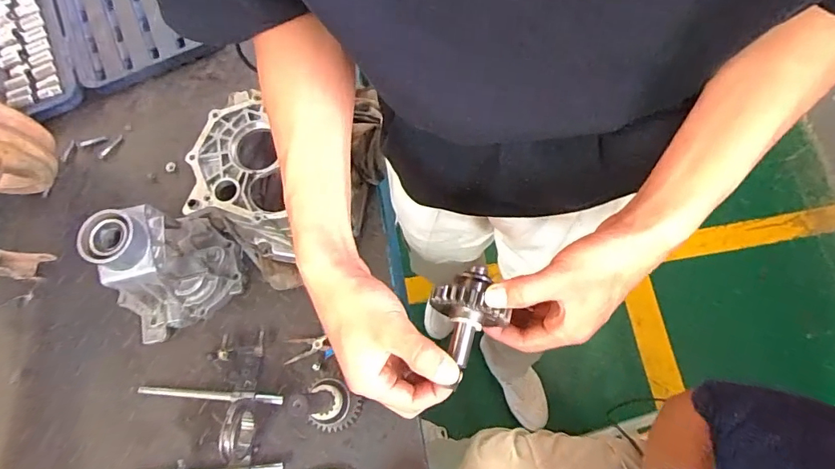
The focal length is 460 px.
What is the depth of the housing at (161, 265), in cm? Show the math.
Edge pixels: (105, 209), (189, 325)
Real size: about 20.5 cm
Size in the image = sqrt((189 - 105)^2 + (325 - 209)^2) = 143 px
Depth = focal length * real size / size in the image = 460 * 20.5 / 143 = 65.9 cm
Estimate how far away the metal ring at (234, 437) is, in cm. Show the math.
Edge pixels: (243, 401), (231, 465)
Real size: about 8.8 cm
Size in the image = sqrt((243 - 231)^2 + (465 - 401)^2) = 65 px
Depth = focal length * real size / size in the image = 460 * 8.8 / 65 = 62.3 cm
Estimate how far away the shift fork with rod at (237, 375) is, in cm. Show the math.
Edge pixels: (136, 389), (284, 398)
Real size: about 21.9 cm
Size in the image = sqrt((284 - 136)^2 + (398 - 389)^2) = 148 px
Depth = focal length * real size / size in the image = 460 * 21.9 / 148 = 68.1 cm
